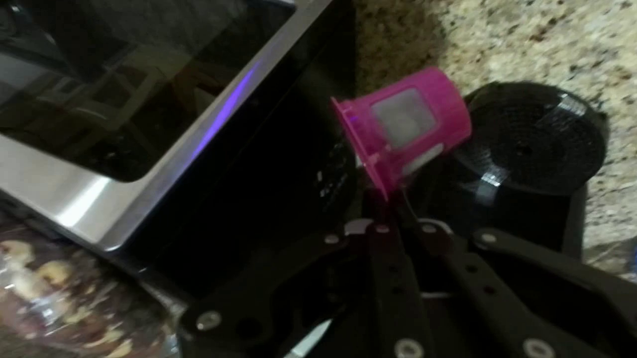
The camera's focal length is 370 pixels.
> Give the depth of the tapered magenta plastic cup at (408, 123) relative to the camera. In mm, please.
146
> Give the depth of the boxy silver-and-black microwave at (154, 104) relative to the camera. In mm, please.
235
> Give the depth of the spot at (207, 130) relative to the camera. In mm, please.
207
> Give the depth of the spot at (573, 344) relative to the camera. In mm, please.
73
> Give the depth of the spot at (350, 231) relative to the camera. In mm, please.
134
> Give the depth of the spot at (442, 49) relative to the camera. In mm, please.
335
